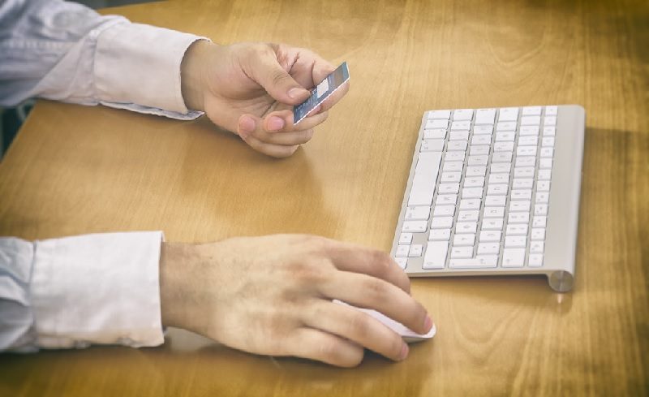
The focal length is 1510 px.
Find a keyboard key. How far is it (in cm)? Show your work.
Pixel: (424, 179)
Edges: (418, 204), (431, 152)
Size in pixels = √((431 - 418)² + (204 - 152)²) = 54 px
Actual size ≈ 4.2 cm
Distance = focal length × actual size / size in pixels = 1510 × 4.2 / 54 = 117.4 cm
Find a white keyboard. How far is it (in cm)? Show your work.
Pixel: (493, 193)
Edges: (396, 260), (582, 135)
Size in pixels = √((582 - 396)² + (260 - 135)²) = 224 px
Actual size ≈ 16.8 cm
Distance = focal length × actual size / size in pixels = 1510 × 16.8 / 224 = 113.2 cm
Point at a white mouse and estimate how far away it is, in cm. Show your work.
Pixel: (396, 325)
Edges: (333, 299), (429, 338)
Size in pixels = √((429 - 333)² + (338 - 299)²) = 104 px
Actual size ≈ 7.1 cm
Distance = focal length × actual size / size in pixels = 1510 × 7.1 / 104 = 103.1 cm
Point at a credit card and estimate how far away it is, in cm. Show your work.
Pixel: (322, 92)
Edges: (293, 120), (346, 68)
Size in pixels = √((346 - 293)² + (120 - 68)²) = 74 px
Actual size ≈ 6.0 cm
Distance = focal length × actual size / size in pixels = 1510 × 6.0 / 74 = 122.4 cm
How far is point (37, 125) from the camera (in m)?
1.309
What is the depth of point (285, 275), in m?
1.052
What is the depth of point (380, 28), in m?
1.388
